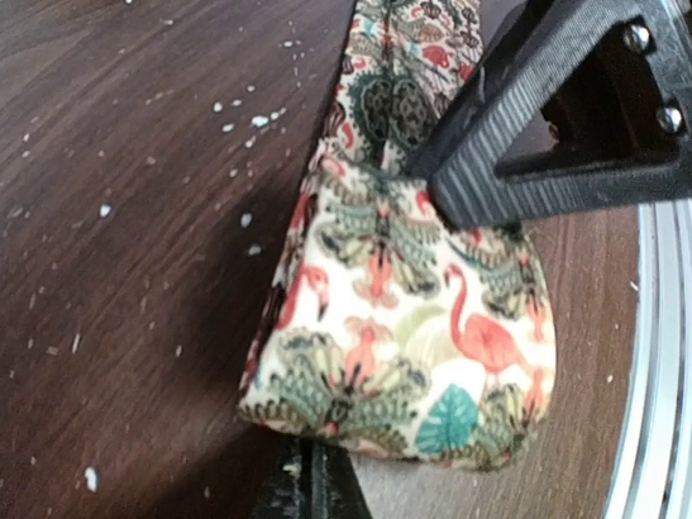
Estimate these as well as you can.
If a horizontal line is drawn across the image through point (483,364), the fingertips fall below it.
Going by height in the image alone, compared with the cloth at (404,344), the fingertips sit lower.
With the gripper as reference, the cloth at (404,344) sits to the right.
